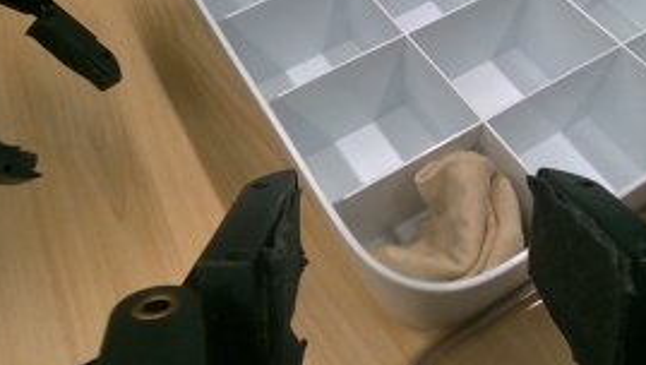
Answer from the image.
[request] From where the camera stands, is point (443, 54) or point (157, 126) closer?
[reply] point (443, 54)
[request] Which of these is closer to the viewer: point (539, 344) or point (594, 157)?
[reply] point (539, 344)
[request] Is point (20, 8) at a shallower depth than point (118, 169)? Yes or no?
[reply] Yes
[request] Estimate how far from the lens point (414, 130) is. (in inches) Just the number.
[reply] 11.2
